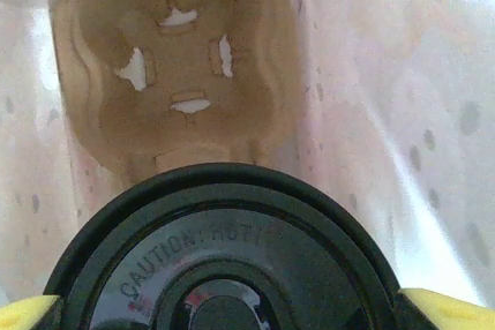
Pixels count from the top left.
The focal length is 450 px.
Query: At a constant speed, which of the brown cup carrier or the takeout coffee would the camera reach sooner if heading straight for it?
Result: the takeout coffee
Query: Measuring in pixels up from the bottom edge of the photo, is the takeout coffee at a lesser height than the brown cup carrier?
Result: yes
